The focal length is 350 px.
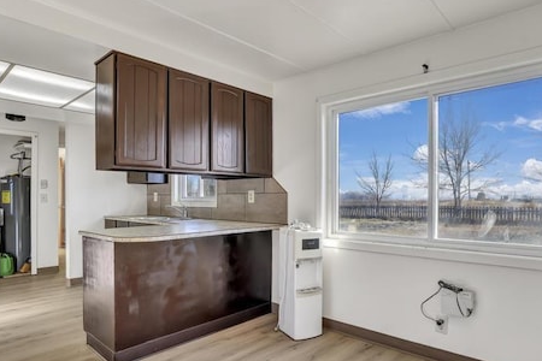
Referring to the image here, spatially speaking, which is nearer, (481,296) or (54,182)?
(481,296)

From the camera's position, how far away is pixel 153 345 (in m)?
2.65

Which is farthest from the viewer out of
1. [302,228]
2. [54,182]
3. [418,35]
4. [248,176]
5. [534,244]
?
[54,182]

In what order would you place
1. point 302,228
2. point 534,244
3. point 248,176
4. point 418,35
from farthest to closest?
point 248,176, point 302,228, point 418,35, point 534,244

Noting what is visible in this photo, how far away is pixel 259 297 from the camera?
3526mm

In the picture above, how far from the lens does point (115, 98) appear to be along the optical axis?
8.69 ft

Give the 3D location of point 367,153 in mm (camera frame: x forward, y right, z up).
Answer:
(3044, 862, 233)

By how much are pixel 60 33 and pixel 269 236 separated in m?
2.35

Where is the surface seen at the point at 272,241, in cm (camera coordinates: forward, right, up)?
(363, 3, -65)

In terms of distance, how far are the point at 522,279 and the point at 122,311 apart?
2710mm

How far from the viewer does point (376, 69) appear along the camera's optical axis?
2.89 meters

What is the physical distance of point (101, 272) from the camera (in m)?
2.66

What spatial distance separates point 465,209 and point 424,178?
0.39 metres

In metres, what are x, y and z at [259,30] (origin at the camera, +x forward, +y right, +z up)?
(2.60, -0.07, 1.07)

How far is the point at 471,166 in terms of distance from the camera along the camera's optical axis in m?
2.43

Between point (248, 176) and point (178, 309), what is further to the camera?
point (248, 176)

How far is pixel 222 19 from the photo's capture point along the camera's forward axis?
8.09ft

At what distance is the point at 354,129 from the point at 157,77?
1.71 metres

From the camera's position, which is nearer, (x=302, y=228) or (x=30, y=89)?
(x=302, y=228)

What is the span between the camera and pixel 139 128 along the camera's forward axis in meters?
2.77

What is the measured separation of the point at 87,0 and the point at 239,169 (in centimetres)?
172

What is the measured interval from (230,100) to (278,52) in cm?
69

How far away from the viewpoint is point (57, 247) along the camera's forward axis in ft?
18.5
